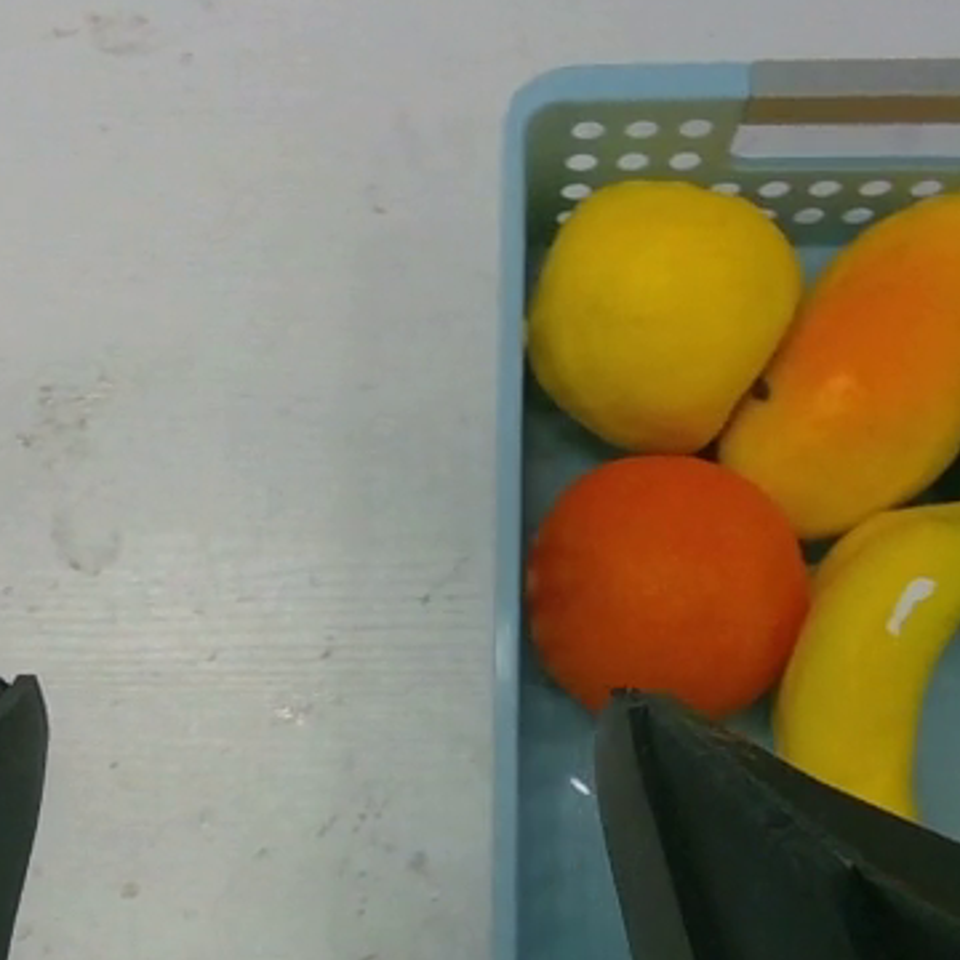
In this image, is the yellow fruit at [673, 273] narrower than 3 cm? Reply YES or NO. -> NO
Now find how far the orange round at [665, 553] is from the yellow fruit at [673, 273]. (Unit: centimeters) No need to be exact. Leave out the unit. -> 8
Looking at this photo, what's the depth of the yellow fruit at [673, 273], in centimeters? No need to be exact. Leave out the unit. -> 31
